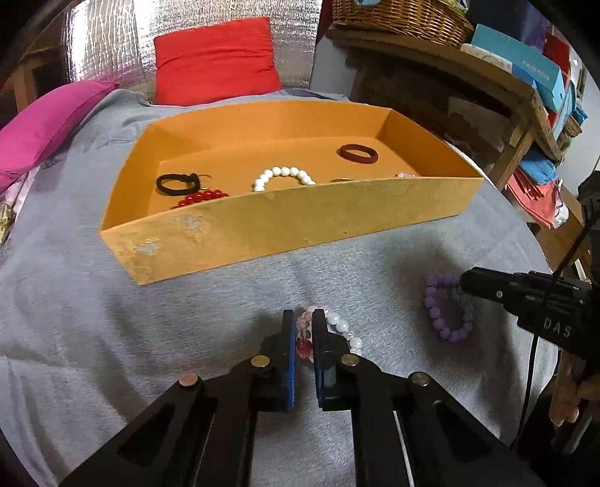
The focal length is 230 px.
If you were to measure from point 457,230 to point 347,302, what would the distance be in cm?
18.0

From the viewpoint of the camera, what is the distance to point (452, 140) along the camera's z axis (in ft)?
2.040

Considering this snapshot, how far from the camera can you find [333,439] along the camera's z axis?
0.103 metres

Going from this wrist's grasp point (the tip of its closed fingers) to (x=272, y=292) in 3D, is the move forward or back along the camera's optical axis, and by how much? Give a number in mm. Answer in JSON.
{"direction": "forward", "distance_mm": 29}

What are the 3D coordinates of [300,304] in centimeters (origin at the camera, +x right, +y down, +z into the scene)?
(0.0, 3.2, 15.5)

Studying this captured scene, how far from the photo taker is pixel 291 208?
0.474ft

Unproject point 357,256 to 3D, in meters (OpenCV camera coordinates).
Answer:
(0.047, -0.001, 0.185)

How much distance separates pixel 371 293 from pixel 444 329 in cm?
6.5

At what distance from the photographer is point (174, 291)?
0.501 feet

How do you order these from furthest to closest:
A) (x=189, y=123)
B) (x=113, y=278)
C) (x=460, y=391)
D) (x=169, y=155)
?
(x=169, y=155) → (x=189, y=123) → (x=113, y=278) → (x=460, y=391)

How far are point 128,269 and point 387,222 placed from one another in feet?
0.706

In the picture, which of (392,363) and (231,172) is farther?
(231,172)

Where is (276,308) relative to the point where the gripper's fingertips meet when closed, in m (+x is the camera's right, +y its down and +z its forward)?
(-0.015, 0.000, 0.022)

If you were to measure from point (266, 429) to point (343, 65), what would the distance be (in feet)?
3.857

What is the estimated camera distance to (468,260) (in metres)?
0.199

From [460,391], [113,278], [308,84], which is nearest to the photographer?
[460,391]

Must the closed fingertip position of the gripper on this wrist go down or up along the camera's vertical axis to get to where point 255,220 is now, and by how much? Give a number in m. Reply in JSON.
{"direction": "up", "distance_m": 0.058}

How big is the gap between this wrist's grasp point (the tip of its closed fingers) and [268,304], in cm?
3.2

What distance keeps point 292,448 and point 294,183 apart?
0.223m

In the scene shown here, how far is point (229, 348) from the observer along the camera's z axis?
133 mm

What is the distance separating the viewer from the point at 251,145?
28.1 cm

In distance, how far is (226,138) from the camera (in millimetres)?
268

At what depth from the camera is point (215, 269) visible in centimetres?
16.5

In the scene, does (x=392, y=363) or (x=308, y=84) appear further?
(x=308, y=84)

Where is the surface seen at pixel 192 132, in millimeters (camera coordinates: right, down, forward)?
(-139, -162, 241)

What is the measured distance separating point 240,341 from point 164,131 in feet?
0.873
